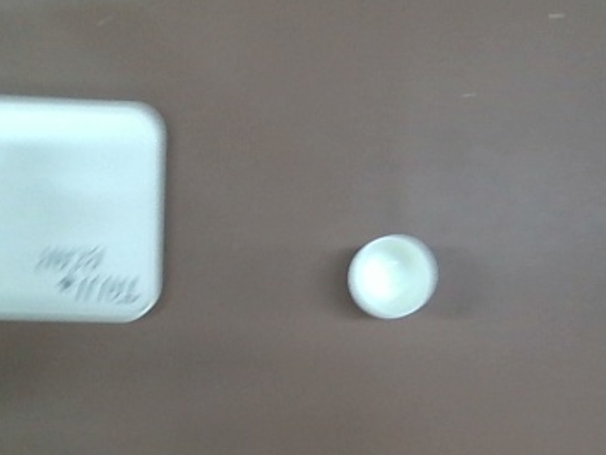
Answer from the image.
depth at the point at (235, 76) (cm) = 72.7
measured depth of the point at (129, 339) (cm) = 72.3
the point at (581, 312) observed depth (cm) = 67.7
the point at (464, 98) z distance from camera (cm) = 70.3
